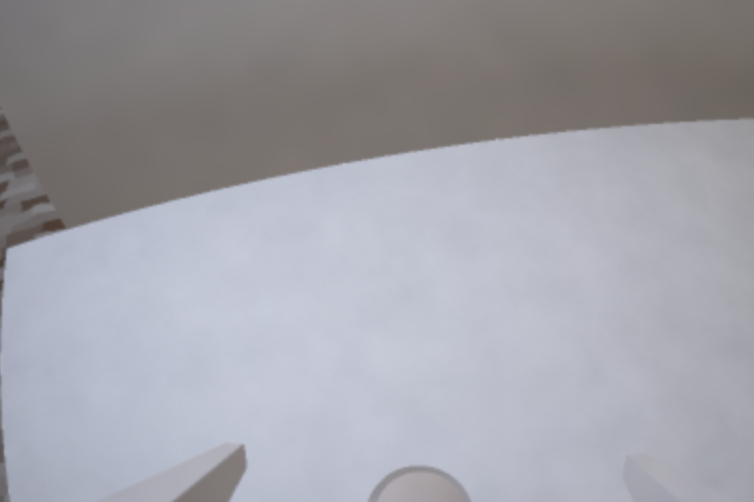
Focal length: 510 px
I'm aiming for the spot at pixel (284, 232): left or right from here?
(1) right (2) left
2
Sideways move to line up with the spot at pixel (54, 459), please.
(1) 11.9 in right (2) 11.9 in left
2
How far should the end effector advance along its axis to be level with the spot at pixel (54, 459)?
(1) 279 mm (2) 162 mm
2
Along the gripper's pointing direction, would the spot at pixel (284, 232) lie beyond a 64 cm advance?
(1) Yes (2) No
2
